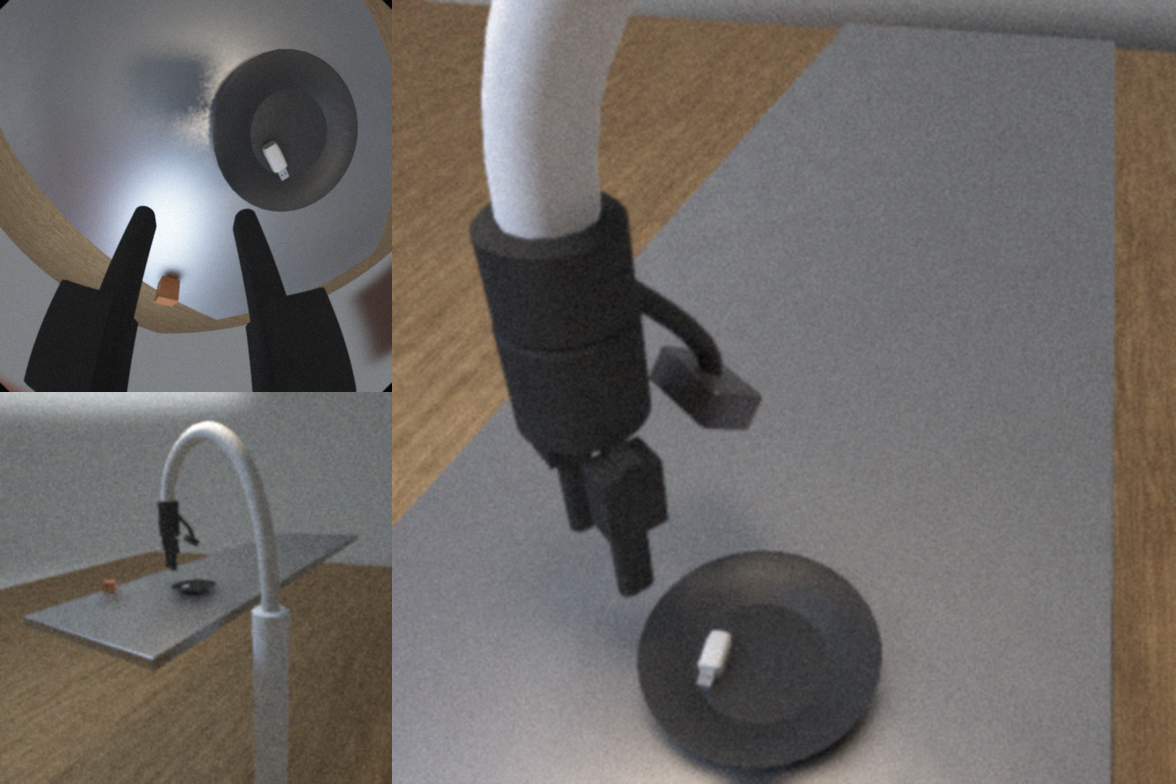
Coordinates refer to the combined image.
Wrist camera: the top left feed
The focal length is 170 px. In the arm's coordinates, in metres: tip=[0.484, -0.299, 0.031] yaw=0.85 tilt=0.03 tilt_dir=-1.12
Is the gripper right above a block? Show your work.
Block: at (167, 291)
Where the gripper would land: (197, 175)
Gap right in the picture ≈ -0.041 m
Gap up in the picture ≈ -0.190 m
Picture right, in the arm's axes = (cos(yaw), sin(yaw)) = (cos(0.85), sin(0.85)) = (0.660, 0.751)
Picture up, in the arm's axes = (-sin(yaw), cos(yaw)) = (-0.751, 0.660)
Move = gap right · picture right + gap up · picture up = -0.041 · (0.660, 0.751) + (-0.190) · (-0.751, 0.660) = (0.116, -0.156) m
New position = tip + move = (0.484, -0.299) + (0.116, -0.156) = (0.600, -0.455) m
Length of the move = √(0.116² + (-0.156)²) = 0.194 m
Lined up (within 0.02 m)? 0.194 ≥ 0.02, so no
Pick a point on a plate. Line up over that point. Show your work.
Plate: at (290, 117)
Where the gripper would land: (197, 175)
Gap right in the picture ≈ 0.079 m
Gap up in the picture ≈ 0.063 m
Picture right, in the arm's axes = (cos(yaw), sin(yaw)) = (cos(0.85), sin(0.85)) = (0.660, 0.751)
Picture up, in the arm's axes = (-sin(yaw), cos(yaw)) = (-0.751, 0.660)
Move = gap right · picture right + gap up · picture up = 0.079 · (0.660, 0.751) + 0.063 · (-0.751, 0.660) = (0.005, 0.101) m
New position = tip + move = (0.484, -0.299) + (0.005, 0.101) = (0.489, -0.198) m
Length of the move = √(0.005² + 0.101²) = 0.101 m
Lined up before the move (within 0.02 m)? 0.101 ≥ 0.02, so no
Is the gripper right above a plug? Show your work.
Plug: at (276, 159)
Where the gripper would land: (197, 175)
Gap right in the picture ≈ 0.066 m
Gap up in the picture ≈ 0.026 m
Picture right, in the arm's axes = (cos(yaw), sin(yaw)) = (cos(0.85), sin(0.85)) = (0.660, 0.751)
Picture up, in the arm's axes = (-sin(yaw), cos(yaw)) = (-0.751, 0.660)
Move = gap right · picture right + gap up · picture up = 0.066 · (0.660, 0.751) + 0.026 · (-0.751, 0.660) = (0.024, 0.067) m
New position = tip + move = (0.484, -0.299) + (0.024, 0.067) = (0.508, -0.232) m
Length of the move = √(0.024² + 0.067²) = 0.071 m
Lined up (within 0.02 m)? 0.071 ≥ 0.02, so no
